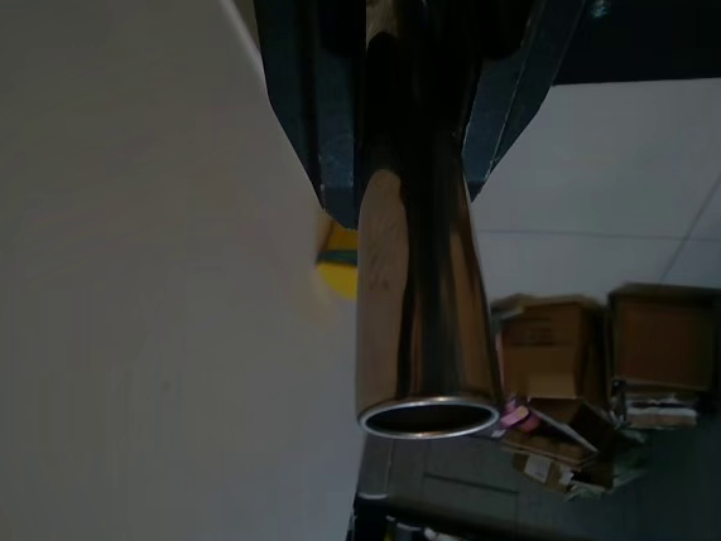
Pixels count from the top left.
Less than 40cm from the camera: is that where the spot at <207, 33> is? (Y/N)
N

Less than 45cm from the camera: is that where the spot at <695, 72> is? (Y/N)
N

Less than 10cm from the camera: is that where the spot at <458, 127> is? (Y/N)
Y

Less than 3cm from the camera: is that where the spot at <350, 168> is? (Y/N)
N

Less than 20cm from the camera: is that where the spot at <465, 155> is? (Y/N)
Y

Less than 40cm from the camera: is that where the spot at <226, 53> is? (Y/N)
N

